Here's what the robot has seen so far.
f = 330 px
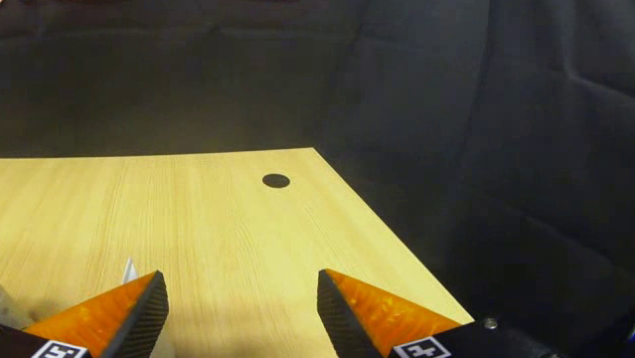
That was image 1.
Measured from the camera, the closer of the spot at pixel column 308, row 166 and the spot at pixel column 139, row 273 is the spot at pixel column 139, row 273.
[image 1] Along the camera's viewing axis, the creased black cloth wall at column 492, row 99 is 623 mm out.
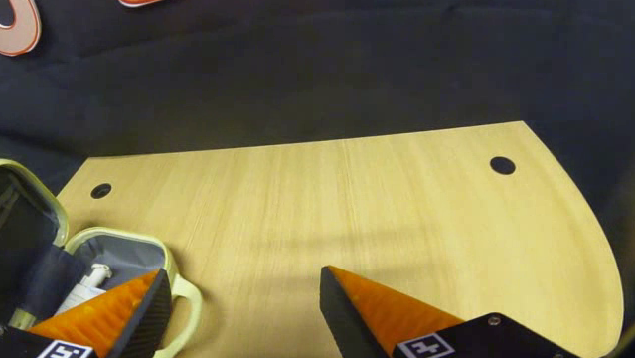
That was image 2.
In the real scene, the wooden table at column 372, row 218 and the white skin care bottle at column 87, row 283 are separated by 470 mm, point to point.
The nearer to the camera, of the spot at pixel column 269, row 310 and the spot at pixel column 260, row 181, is the spot at pixel column 269, row 310.
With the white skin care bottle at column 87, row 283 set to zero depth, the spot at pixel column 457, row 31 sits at 59 mm.
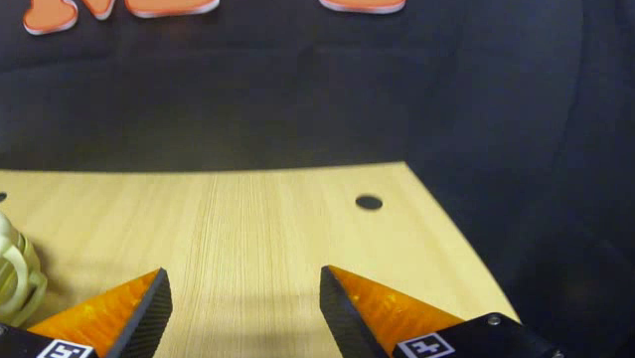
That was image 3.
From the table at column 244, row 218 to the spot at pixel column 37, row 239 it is 401 mm.
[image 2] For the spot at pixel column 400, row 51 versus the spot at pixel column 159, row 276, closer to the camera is the spot at pixel column 159, row 276.
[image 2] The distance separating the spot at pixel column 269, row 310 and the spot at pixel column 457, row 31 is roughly 554 mm.
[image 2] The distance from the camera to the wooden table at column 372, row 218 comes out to 505 mm.
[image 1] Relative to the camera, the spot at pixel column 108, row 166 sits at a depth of 531 mm.
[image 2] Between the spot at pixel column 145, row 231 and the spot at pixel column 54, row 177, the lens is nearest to the spot at pixel column 145, row 231.
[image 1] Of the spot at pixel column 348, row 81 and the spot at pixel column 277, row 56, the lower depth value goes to the spot at pixel column 277, row 56.
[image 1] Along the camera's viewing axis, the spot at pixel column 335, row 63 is 624 mm out.
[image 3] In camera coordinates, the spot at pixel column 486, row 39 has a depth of 540 mm.
